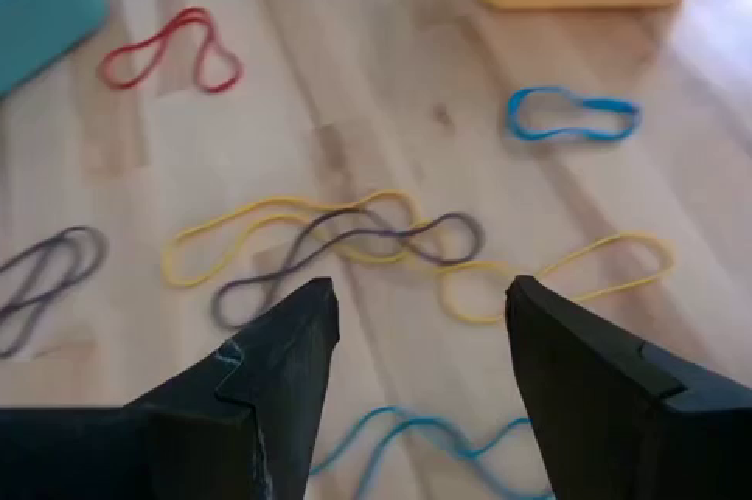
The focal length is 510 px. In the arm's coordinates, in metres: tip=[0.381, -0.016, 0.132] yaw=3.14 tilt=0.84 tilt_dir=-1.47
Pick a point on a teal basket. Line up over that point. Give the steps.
Teal basket: at (8, 3)
Going straight down, the gripper lands at: (441, 394)
Offset right in the picture: about -0.241 m
Offset up in the picture: about 0.213 m
Picture right, in the arm's axes = (cos(yaw), sin(yaw)) = (cos(3.14), sin(3.14)) = (-1.000, 0.002)
Picture up, in the arm's axes = (-sin(yaw), cos(yaw)) = (-0.002, -1.000)
Move = offset right * picture right + offset up * picture up = -0.241 * (-1.000, 0.002) + 0.213 * (-0.002, -1.000) = (0.241, -0.213) m
Target = tip + move = (0.381, -0.016) + (0.241, -0.213) = (0.622, -0.229) m
Distance to move = sqrt(0.241^2 + (-0.213)^2) = 0.322 m
Lined up to begin with (within 0.02 m)? 0.322 >= 0.02, so no
